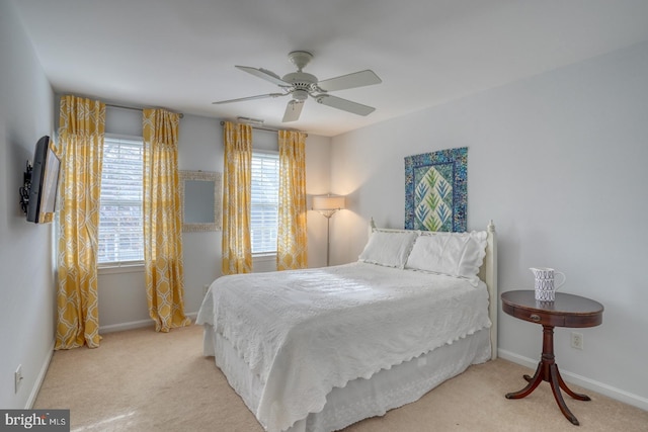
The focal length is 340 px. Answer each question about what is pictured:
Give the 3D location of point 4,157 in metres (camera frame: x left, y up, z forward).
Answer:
(1.76, 0.32, 1.89)

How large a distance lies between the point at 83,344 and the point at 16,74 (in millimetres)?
2650

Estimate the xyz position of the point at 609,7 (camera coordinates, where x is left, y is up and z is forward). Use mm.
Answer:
(-1666, 1219, 1996)

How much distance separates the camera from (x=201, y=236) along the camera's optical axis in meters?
4.36

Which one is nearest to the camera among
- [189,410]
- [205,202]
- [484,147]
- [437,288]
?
[189,410]

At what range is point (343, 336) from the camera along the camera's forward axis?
2092 mm

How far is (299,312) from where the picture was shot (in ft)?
7.04

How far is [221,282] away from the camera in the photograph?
299 cm

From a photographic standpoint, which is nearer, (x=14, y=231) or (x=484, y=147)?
(x=14, y=231)

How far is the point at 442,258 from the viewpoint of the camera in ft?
10.9

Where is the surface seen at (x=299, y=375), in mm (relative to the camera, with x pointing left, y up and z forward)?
(135, -868, 1853)

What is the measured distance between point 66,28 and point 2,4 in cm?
46

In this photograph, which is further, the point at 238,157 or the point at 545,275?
the point at 238,157

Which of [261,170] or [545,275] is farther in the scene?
[261,170]

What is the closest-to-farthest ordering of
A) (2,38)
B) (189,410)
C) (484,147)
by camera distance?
(2,38)
(189,410)
(484,147)

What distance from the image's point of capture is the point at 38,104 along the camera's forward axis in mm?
2771

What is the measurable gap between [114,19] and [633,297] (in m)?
4.00

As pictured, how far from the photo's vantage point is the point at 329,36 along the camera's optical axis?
7.63ft

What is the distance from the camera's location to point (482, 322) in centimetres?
305

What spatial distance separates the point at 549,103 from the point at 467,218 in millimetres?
1241

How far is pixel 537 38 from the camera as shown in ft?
7.73

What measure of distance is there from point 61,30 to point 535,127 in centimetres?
371

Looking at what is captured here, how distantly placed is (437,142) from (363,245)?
5.74ft
